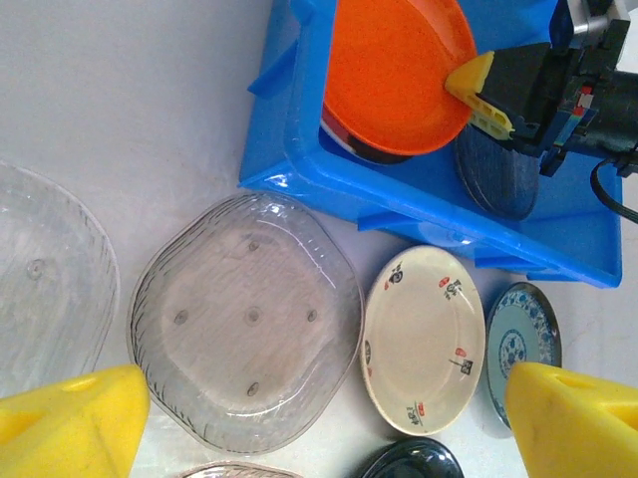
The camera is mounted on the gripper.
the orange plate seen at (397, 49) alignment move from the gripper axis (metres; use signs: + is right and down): (0.054, -0.073)
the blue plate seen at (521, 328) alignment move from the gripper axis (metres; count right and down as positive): (0.219, 0.202)
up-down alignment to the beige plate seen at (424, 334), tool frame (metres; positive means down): 0.148
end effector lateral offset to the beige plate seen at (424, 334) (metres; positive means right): 0.087
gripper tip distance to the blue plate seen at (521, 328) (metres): 0.405
